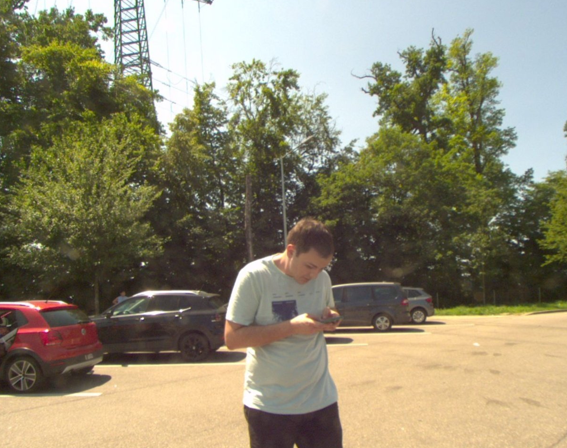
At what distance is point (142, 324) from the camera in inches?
368

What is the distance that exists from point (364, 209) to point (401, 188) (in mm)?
4046

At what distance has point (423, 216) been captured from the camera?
27329mm

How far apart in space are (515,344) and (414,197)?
17.7 metres

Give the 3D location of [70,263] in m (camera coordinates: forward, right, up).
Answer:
(16.35, -8.04, -1.53)

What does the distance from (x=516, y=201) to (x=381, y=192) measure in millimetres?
14845

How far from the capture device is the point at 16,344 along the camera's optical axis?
21.8 ft

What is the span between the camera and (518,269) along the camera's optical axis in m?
34.9

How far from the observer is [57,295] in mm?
21285

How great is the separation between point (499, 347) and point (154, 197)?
17671 millimetres

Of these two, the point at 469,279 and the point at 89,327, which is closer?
the point at 89,327

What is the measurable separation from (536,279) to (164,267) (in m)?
29.0

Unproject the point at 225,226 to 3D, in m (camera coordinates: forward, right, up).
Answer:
(25.00, -3.32, -0.23)

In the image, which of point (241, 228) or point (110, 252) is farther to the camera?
point (241, 228)

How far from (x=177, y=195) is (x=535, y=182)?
118 feet

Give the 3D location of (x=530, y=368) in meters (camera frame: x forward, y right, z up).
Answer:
(8.00, 4.80, -2.79)

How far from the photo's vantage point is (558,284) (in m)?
34.2

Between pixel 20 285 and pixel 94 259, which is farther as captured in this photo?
pixel 20 285

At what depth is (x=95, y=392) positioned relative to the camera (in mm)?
7059

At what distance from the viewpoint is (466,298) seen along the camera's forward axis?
112 feet

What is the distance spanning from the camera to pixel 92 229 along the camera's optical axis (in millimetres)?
16383

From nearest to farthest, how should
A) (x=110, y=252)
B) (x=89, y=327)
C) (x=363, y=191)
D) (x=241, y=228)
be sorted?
(x=89, y=327)
(x=110, y=252)
(x=241, y=228)
(x=363, y=191)

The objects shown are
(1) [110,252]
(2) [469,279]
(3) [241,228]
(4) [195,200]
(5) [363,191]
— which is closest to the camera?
(1) [110,252]
